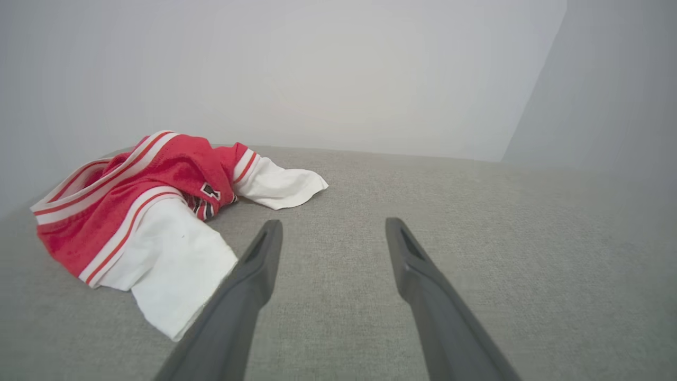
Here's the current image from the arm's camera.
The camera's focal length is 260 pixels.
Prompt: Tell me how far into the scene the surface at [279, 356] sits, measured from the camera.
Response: 17.4 centimeters

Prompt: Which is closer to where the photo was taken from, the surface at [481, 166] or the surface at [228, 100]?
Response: the surface at [481, 166]

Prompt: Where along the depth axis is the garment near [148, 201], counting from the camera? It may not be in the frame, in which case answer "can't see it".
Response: 21.5 centimeters

